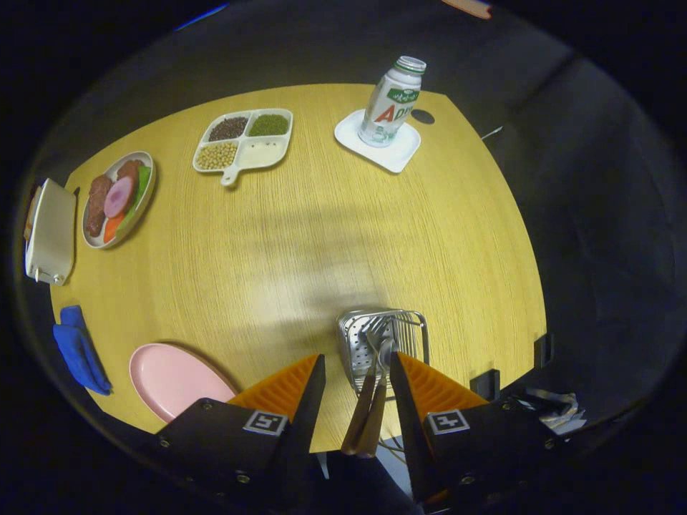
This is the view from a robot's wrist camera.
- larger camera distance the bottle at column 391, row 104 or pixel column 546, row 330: pixel column 546, row 330
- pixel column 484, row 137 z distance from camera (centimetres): 50.8
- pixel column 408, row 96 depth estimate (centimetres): 22.6
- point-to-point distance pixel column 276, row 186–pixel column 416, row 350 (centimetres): 33.3
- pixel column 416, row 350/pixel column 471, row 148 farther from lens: pixel column 471, row 148
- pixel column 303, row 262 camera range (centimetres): 29.5
